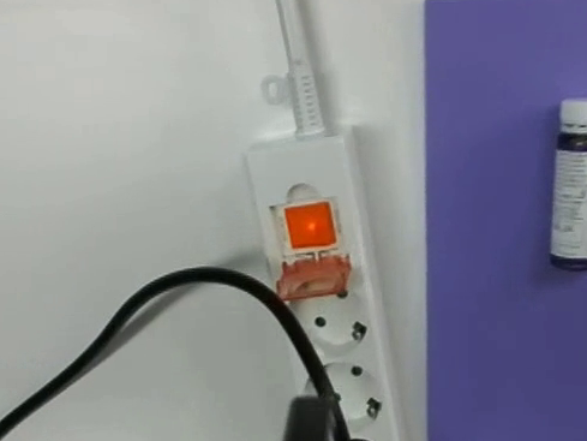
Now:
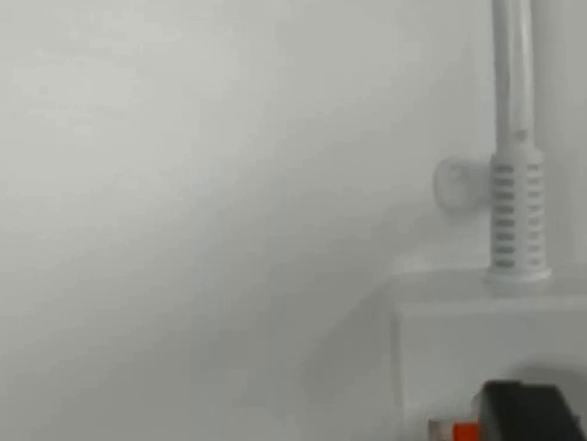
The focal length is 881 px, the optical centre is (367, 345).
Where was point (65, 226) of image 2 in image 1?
[85, 135]
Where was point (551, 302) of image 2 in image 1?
[315, 143]
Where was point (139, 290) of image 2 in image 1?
[128, 164]
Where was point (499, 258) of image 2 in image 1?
[298, 125]
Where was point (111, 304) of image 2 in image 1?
[114, 174]
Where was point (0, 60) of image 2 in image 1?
[41, 52]
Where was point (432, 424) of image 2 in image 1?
[272, 210]
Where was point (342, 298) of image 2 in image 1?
[232, 157]
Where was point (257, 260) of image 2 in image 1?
[186, 141]
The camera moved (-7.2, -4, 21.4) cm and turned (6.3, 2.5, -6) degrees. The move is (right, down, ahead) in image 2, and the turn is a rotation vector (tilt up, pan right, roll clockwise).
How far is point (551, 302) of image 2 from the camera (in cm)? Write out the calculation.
Match in image 1: (315, 143)
Lens distortion: small
Without the rotation = (315, 143) rotated by (-6.3, -2.5, 6) degrees = (294, 236)
Parallax in x = 294 − 551 = -257 px
Pixels from centre = 294 − 367 = -73 px
Depth = (focal length × move right − pixels from centre × move ahead) / parallax = (881 × (-7.2) − (-73) × 21.4) / (-257) = (-6343.2 − (-1562.2)) / (-257) = -4781 / (-257) = 18.6 cm
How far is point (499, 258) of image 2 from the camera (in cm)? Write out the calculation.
Match in image 1: (298, 125)
Lens distortion: small
Without the rotation = (298, 125) rotated by (-6.3, -2.5, 6) degrees = (279, 217)
Parallax in x = 279 − 499 = -220 px
Pixels from centre = 279 − 367 = -88 px
Depth = (focal length × move right − pixels from centre × move ahead) / parallax = (881 × (-7.2) − (-88) × 21.4) / (-220) = (-6343.2 − (-1883.2)) / (-220) = -4460 / (-220) = 20.3 cm
